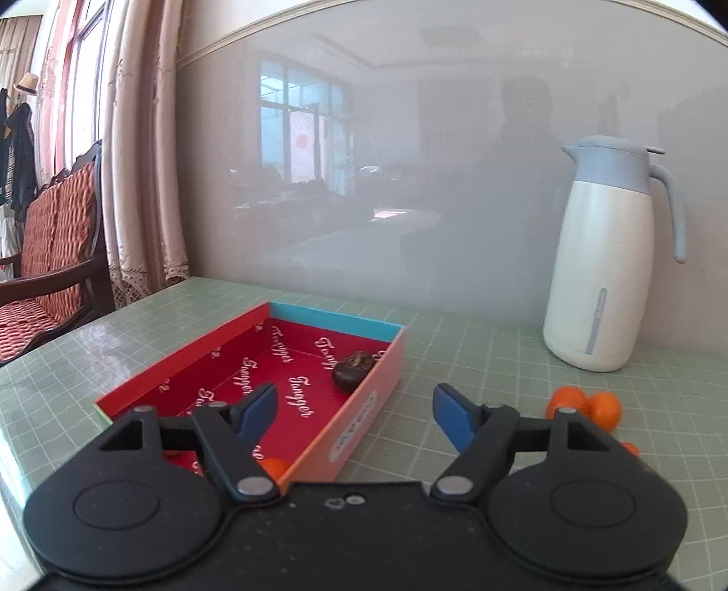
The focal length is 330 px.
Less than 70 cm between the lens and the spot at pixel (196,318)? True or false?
true
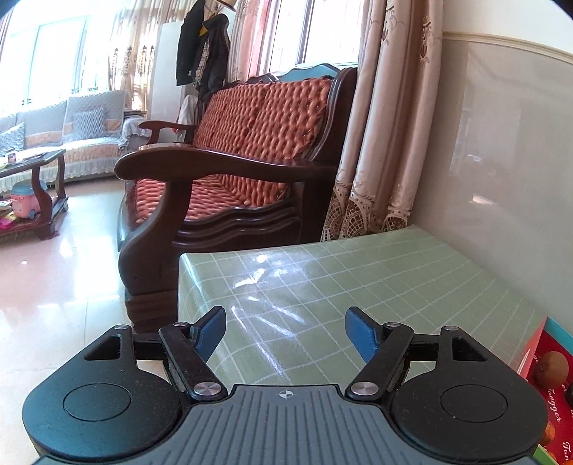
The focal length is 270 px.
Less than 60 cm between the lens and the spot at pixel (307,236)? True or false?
false
